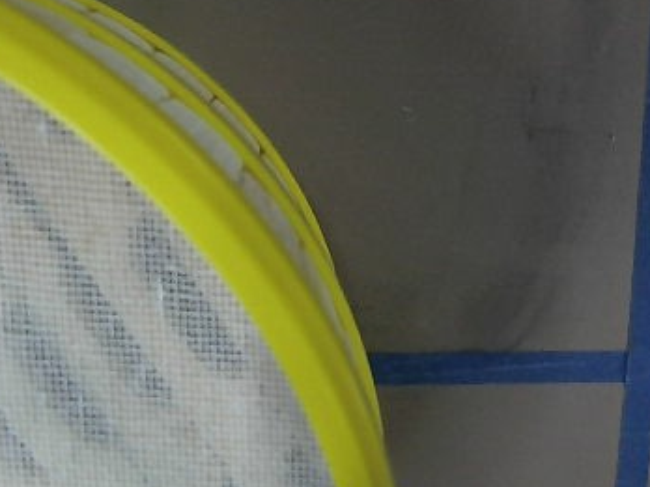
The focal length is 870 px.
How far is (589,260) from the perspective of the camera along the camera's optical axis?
24.8cm

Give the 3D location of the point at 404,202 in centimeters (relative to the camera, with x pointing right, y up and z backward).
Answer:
(2.2, 1.1, -24.1)

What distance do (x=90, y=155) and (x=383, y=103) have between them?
0.111 meters

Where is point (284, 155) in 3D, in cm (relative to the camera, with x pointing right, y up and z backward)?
(-1.1, 2.4, -23.7)

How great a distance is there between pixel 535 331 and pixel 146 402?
0.434 ft

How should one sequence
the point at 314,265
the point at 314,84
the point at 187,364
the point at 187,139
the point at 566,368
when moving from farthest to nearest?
the point at 566,368, the point at 314,84, the point at 187,364, the point at 314,265, the point at 187,139

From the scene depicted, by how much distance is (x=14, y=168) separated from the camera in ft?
0.475

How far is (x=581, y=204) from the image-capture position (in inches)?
9.60

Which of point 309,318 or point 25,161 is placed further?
point 25,161

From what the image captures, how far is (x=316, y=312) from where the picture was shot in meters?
0.115

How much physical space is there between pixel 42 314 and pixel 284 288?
6.5cm

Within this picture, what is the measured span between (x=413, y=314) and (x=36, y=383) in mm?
119

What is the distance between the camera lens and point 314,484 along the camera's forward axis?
15.2 cm

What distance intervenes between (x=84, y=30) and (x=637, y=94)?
0.171 metres

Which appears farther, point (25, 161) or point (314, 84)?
point (314, 84)

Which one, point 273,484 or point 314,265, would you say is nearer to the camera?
point 314,265

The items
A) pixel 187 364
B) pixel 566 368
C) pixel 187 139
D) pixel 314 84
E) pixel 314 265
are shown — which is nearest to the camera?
pixel 187 139

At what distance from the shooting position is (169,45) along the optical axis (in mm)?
226

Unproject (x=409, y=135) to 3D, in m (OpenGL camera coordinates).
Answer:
(0.023, 0.030, -0.237)

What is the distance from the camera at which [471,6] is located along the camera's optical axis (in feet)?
0.756

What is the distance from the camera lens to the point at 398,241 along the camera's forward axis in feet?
0.800

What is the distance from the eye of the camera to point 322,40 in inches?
9.08
